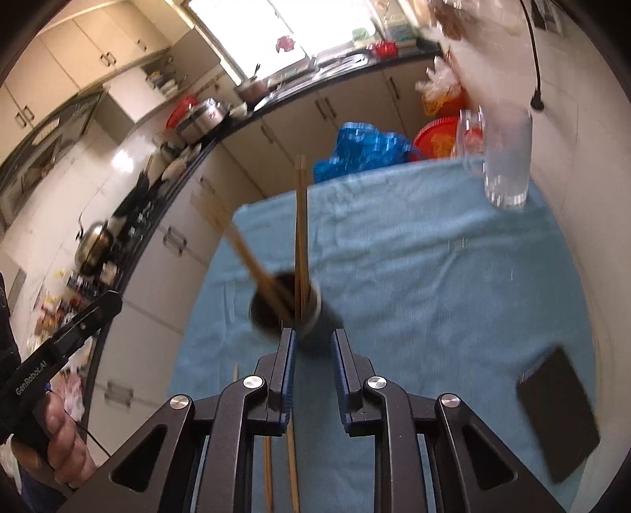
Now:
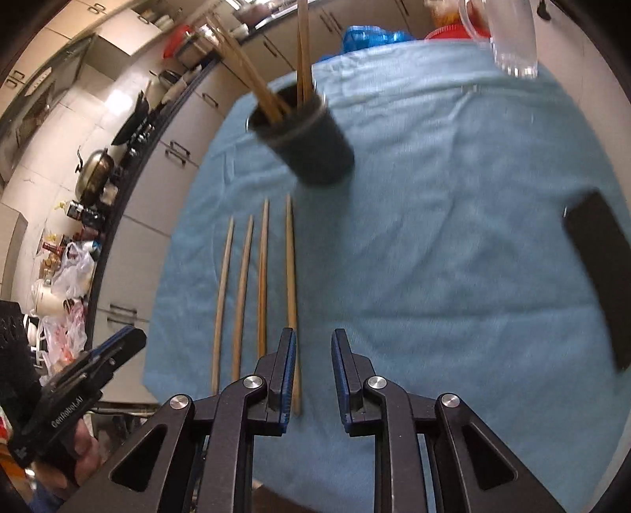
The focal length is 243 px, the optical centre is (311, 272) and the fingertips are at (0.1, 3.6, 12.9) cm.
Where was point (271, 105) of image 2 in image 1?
[271, 292]
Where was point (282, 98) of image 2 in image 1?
[280, 282]
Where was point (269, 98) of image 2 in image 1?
[267, 285]
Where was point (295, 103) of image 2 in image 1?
[294, 297]
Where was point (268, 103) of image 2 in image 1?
[268, 290]
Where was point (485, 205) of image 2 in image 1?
[449, 384]
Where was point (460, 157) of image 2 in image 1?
[436, 337]
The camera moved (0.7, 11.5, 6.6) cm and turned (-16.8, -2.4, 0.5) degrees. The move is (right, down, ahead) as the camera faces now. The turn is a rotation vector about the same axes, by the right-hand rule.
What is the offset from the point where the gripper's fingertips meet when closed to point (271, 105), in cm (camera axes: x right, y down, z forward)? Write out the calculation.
Same point in image 1: (271, 292)
Lens distortion: too large to triangulate
Estimated depth ≈ 20.6 cm
Right of the camera ≈ -4.1 cm
Down from the camera ≈ -17.4 cm
Offset = (right, down, depth) - fingertips = (-4.1, -17.4, 20.6) - (0.1, 3.6, 12.9) = (-4.2, -21.0, 7.7) cm
Is that point where the fingertips would close? no
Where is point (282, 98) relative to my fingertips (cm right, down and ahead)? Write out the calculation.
Same point in image 1: (280, 282)
Lens distortion: too large to triangulate
Estimated depth ≈ 20.8 cm
Right of the camera ≈ -3.1 cm
Down from the camera ≈ -18.6 cm
Offset = (right, down, depth) - fingertips = (-3.1, -18.6, 20.8) - (0.1, 3.6, 12.9) = (-3.2, -22.2, 7.9) cm
Is that point where the fingertips would close? no
